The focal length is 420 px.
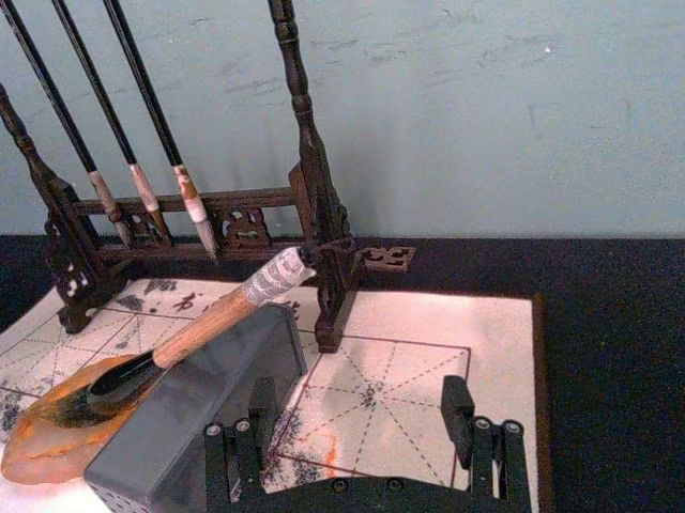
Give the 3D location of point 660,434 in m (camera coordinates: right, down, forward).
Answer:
(0.165, 0.092, 0.215)

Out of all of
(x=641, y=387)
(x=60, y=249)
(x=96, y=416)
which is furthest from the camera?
(x=60, y=249)

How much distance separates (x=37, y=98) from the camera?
18.85 inches

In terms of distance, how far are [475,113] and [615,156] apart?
0.110 meters

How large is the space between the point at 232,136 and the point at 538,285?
31.4cm

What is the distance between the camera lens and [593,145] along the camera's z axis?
12.59 inches

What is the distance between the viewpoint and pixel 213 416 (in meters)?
0.204

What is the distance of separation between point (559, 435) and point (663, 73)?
0.816 feet

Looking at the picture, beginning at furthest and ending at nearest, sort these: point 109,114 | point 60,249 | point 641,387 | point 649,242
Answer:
point 60,249, point 649,242, point 109,114, point 641,387

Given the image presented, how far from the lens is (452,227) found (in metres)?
0.399

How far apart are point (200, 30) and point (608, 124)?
13.51 inches

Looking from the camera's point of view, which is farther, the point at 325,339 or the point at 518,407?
the point at 325,339

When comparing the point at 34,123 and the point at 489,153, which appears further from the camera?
the point at 34,123

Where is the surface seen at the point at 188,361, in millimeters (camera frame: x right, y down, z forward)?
(-83, 58, 231)

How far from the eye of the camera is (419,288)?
1.128 ft

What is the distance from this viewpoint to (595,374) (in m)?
0.249

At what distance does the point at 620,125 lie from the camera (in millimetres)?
306

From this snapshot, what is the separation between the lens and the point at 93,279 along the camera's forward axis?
400mm

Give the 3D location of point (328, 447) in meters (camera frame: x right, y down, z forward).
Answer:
(-0.007, 0.110, 0.241)

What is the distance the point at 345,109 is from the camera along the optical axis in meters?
0.367

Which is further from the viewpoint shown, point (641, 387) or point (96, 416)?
point (96, 416)

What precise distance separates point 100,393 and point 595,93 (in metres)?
0.392

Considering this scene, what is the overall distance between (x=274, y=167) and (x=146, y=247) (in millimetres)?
146
